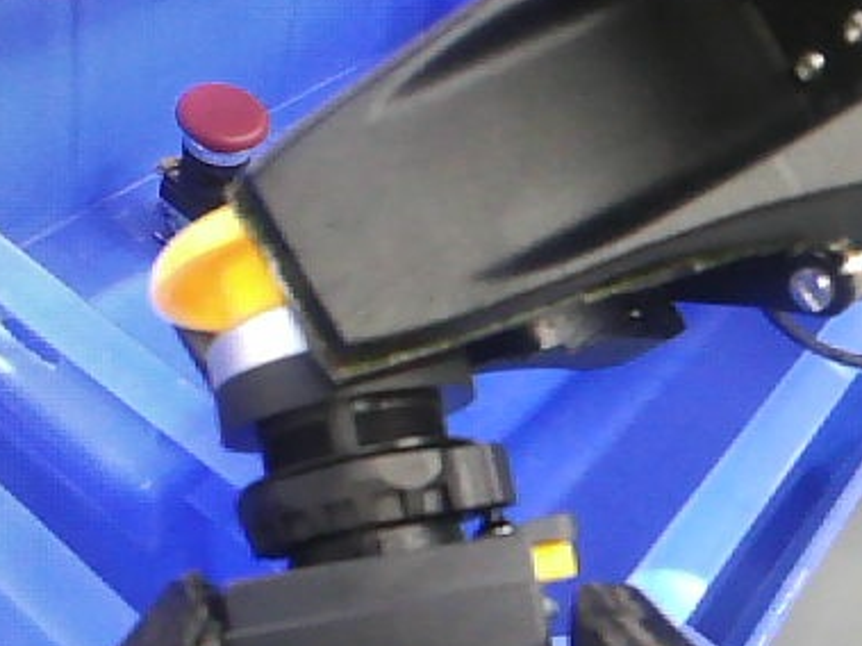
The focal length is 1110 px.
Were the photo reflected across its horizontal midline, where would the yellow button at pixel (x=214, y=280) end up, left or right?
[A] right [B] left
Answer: B
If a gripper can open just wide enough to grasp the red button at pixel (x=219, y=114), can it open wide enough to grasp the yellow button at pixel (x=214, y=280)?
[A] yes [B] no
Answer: A
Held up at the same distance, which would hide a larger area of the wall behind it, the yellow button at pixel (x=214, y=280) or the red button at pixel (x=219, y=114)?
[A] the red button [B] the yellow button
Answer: A
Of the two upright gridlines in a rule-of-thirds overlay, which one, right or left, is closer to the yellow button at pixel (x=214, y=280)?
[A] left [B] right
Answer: A
